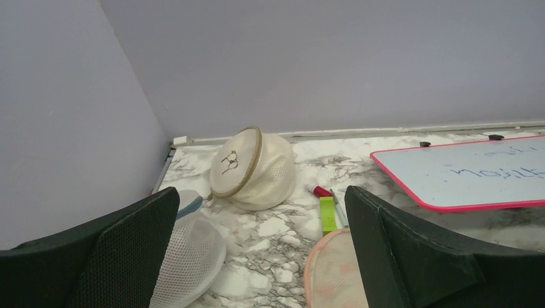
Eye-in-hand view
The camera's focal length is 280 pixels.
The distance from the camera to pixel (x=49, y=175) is 0.403 metres.
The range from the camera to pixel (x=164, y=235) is 0.128 metres.
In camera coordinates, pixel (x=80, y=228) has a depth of 0.087 metres.
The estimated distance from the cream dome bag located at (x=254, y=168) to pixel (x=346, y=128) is 0.326 metres.
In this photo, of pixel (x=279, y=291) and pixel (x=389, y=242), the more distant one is pixel (x=279, y=291).
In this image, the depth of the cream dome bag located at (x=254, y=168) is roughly 0.493 metres.
